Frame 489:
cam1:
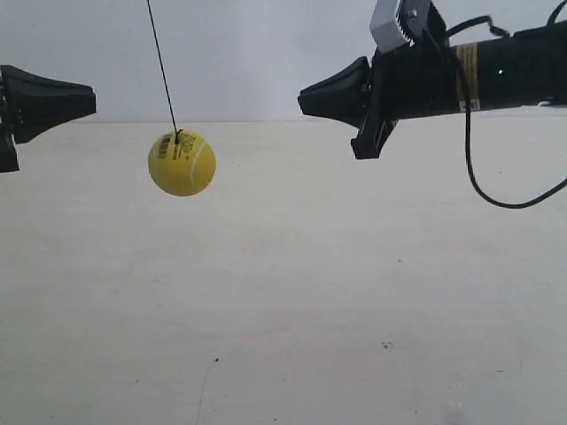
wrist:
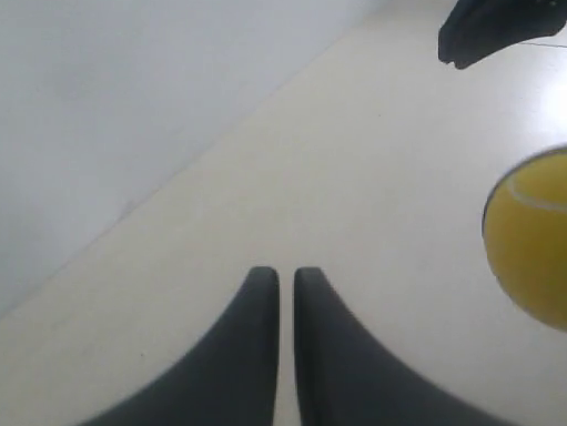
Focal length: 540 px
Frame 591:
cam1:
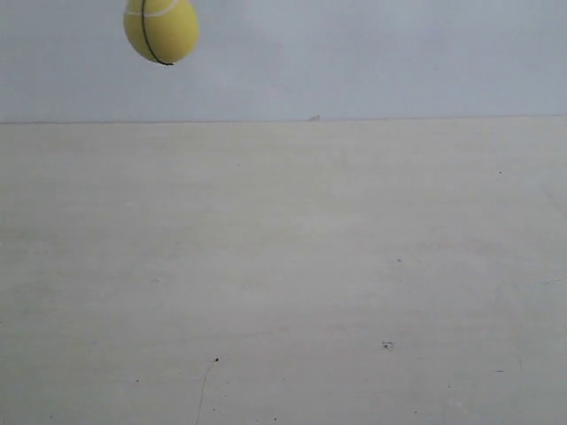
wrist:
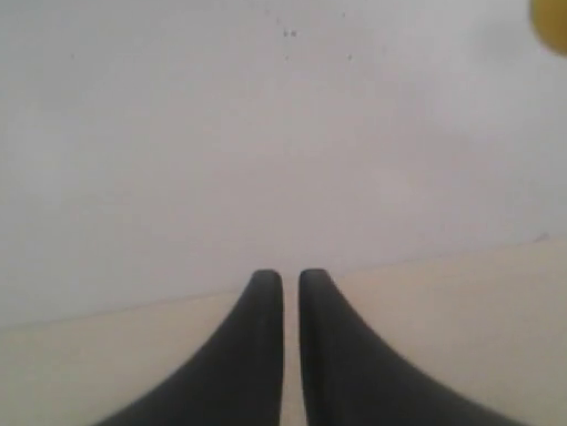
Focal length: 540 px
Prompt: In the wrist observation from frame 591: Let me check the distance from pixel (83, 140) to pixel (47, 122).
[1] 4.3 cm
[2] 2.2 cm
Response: 1

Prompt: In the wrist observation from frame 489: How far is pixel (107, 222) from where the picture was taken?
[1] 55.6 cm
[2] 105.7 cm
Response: 1

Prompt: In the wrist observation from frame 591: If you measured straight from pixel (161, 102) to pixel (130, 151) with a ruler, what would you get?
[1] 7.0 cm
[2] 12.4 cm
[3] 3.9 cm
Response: 1

